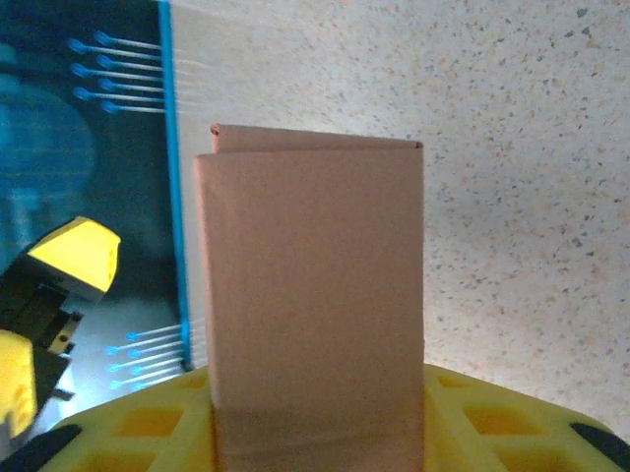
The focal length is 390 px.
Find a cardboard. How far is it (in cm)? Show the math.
Location: (311, 215)
Edges: (206, 298), (421, 298)
Size in pixels = 421 − 206 = 215 px
Real size ≈ 4.0 cm
Depth = focal length × real size / size in pixels = 390 × 4.0 / 215 = 7.3 cm
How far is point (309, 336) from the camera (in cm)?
7.1
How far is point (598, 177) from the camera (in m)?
0.176
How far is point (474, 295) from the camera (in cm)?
23.5
